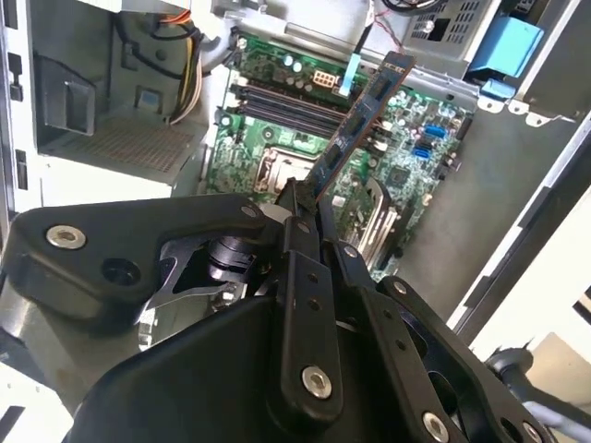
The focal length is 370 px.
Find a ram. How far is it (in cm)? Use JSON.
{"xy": [366, 119], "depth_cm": 14.1}
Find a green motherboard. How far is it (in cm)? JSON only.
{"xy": [406, 147], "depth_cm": 38.1}
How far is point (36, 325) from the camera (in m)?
0.064
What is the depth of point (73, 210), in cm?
7.3
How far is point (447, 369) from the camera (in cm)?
9.3
